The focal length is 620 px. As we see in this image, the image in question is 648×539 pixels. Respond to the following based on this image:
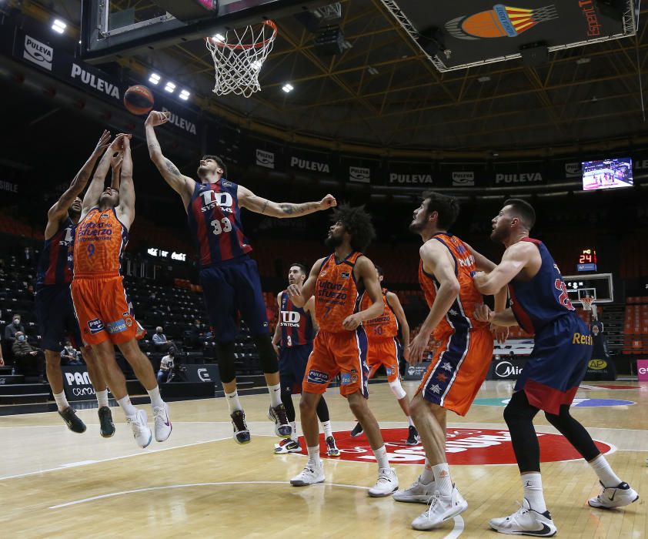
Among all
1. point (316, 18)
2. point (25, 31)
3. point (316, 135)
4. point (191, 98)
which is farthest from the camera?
point (316, 135)

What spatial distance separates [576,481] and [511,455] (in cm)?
128

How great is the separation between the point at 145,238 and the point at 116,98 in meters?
8.59

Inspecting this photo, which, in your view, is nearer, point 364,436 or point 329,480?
point 329,480

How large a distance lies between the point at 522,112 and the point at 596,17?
14410 millimetres

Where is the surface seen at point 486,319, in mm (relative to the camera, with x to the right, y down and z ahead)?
(1071, 333, 4082)

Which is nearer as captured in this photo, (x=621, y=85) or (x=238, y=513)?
(x=238, y=513)

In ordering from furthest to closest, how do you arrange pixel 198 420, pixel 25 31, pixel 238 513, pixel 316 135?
pixel 316 135 > pixel 25 31 > pixel 198 420 > pixel 238 513

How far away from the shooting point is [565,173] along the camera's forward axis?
28297 millimetres

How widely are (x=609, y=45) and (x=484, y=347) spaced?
2052 cm

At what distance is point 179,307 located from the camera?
21.3m

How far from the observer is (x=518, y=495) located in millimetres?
4496

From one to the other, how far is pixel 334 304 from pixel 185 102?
59.9ft

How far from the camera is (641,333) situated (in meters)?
25.8

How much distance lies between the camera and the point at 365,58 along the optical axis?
21922 mm

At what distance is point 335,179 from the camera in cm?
2730

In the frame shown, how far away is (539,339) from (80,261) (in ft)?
13.0

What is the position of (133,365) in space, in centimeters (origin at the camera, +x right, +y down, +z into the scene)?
(-168, 85, 546)

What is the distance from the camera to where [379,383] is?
2278 centimetres

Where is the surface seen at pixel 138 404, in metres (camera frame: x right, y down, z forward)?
(-3.77, 2.74, 12.54)

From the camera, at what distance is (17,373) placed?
1304 cm

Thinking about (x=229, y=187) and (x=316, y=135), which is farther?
(x=316, y=135)

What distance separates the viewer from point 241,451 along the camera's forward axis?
22.2 feet
